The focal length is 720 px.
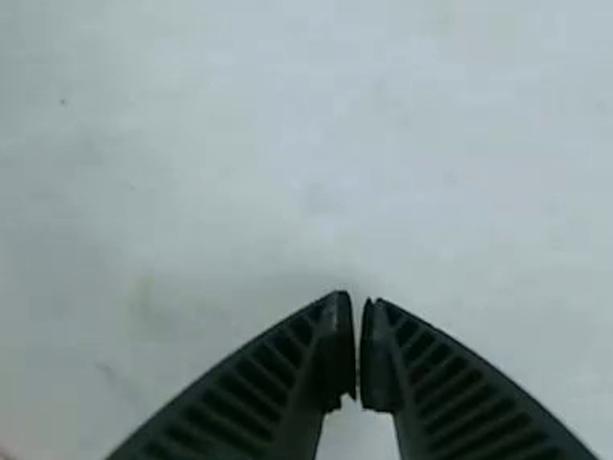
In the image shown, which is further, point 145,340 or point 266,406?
point 145,340

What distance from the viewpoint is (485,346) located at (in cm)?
13.7

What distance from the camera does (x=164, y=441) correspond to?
0.094 metres

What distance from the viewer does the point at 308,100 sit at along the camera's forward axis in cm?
12.1

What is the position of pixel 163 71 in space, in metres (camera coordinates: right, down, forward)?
(-0.023, -0.026, 0.123)

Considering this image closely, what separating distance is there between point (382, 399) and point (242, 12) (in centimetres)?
6.6

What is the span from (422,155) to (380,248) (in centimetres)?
1.9

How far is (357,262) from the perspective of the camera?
133 millimetres

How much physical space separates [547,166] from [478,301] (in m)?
0.029

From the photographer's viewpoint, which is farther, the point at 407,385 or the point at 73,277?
the point at 73,277

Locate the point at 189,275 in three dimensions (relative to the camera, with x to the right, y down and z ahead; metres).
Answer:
(-0.022, 0.008, 0.139)

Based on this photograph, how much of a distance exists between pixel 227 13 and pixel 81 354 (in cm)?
7.4

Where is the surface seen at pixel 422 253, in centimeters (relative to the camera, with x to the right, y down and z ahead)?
(2.1, 0.4, 13.1)

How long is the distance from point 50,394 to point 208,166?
6.3 cm

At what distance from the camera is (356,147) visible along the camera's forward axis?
4.86 inches

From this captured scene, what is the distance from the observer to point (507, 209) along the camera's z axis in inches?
4.85

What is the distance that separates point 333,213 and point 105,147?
0.132 ft

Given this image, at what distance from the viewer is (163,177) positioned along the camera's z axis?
0.131m

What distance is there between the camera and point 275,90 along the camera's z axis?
4.78 inches

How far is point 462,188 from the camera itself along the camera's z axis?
124 millimetres
